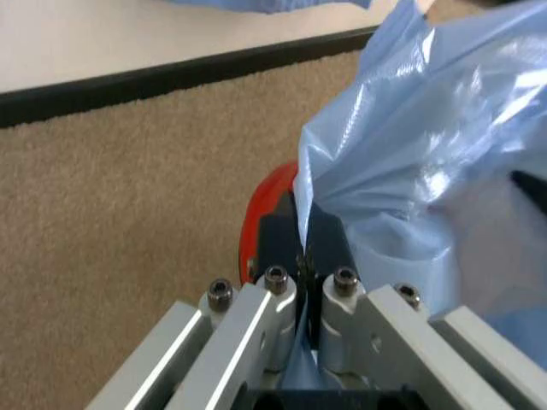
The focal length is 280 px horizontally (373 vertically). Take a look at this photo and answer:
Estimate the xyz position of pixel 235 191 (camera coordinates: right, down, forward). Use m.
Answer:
(-0.063, -0.019, 0.485)

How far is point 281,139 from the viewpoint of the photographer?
538 mm

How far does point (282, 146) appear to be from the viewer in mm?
535

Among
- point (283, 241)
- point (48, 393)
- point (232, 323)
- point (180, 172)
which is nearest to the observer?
point (232, 323)

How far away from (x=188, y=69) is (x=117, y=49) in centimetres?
11.1

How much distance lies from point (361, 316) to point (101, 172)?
449 mm

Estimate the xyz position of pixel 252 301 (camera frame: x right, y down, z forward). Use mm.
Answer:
(-5, 20, 79)

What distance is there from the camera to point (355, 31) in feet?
1.954

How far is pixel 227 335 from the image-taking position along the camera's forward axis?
70mm

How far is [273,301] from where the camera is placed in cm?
8.3

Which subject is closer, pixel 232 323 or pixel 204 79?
pixel 232 323

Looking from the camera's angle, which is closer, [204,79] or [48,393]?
[48,393]

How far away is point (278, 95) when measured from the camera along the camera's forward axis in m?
0.557

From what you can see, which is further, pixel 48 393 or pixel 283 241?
pixel 48 393

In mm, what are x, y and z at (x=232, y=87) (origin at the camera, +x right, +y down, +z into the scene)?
(-75, -169, 526)

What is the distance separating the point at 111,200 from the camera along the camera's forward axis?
1.369 ft

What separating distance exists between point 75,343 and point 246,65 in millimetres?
426

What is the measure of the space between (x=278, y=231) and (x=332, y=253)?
2.3 cm

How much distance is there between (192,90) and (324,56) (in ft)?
0.970

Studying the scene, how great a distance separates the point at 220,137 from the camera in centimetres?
49.8

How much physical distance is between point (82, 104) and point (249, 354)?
47.3 cm

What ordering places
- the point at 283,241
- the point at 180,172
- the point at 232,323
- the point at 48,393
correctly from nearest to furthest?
the point at 232,323, the point at 283,241, the point at 48,393, the point at 180,172

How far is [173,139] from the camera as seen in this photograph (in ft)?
1.541
